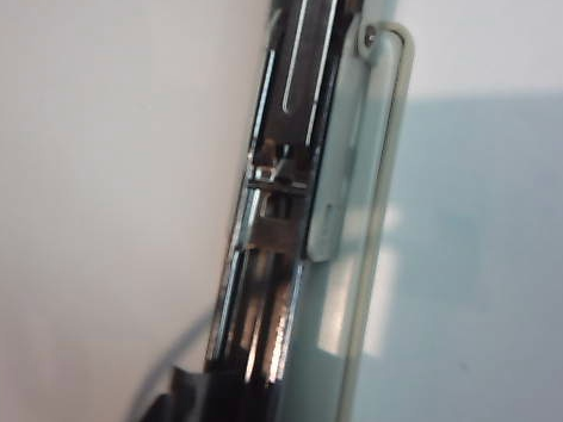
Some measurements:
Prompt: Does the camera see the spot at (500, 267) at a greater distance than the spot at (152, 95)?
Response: No.

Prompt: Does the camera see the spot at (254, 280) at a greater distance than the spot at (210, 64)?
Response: No.

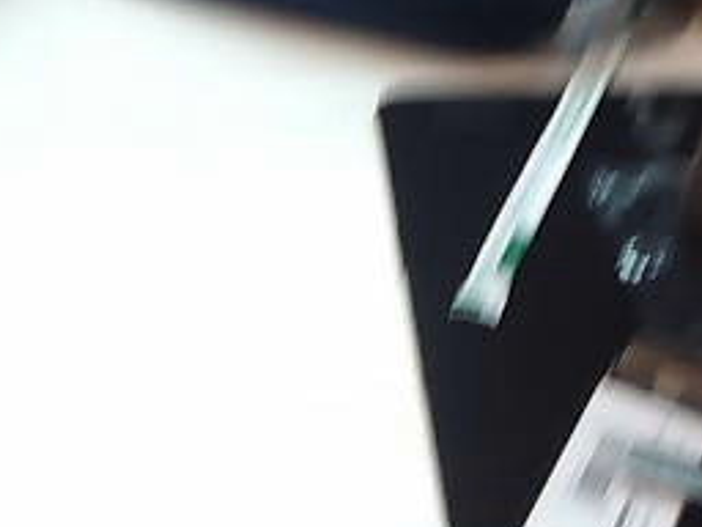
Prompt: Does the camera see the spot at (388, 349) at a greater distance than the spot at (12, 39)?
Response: No.

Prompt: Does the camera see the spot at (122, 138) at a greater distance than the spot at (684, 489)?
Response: Yes.

